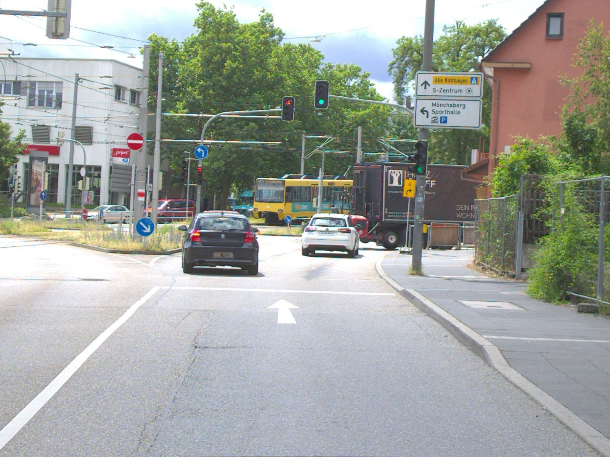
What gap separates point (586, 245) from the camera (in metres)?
21.0

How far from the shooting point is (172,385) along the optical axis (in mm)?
10893

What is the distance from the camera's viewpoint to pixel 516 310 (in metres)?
19.4

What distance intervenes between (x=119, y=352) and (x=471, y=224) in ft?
138

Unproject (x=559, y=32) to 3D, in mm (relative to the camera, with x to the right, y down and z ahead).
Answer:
(8443, -6452, 43534)

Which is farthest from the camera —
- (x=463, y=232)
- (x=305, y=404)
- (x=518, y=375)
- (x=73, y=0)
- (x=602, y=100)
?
(x=463, y=232)

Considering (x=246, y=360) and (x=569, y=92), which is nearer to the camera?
(x=246, y=360)

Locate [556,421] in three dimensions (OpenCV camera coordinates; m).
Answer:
(1.84, 1.41, 9.63)

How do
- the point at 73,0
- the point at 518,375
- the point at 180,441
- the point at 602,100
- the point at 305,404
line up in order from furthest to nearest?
the point at 602,100
the point at 73,0
the point at 518,375
the point at 305,404
the point at 180,441

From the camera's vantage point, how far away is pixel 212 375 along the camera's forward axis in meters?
11.6

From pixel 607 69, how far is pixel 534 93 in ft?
20.2

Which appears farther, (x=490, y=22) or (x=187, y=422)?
(x=490, y=22)

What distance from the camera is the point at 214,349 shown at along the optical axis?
13.9 meters

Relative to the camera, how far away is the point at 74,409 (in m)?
9.59

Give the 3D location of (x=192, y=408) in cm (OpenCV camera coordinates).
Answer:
(-84, 134, 978)

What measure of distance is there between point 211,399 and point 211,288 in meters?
13.9

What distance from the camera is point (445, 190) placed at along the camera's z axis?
5583 centimetres

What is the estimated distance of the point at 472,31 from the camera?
75.6 metres

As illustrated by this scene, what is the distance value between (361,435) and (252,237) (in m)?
20.3

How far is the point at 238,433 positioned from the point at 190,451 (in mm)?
703

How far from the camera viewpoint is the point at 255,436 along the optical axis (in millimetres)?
8656

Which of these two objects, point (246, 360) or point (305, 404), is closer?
point (305, 404)

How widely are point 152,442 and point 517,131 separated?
120 ft
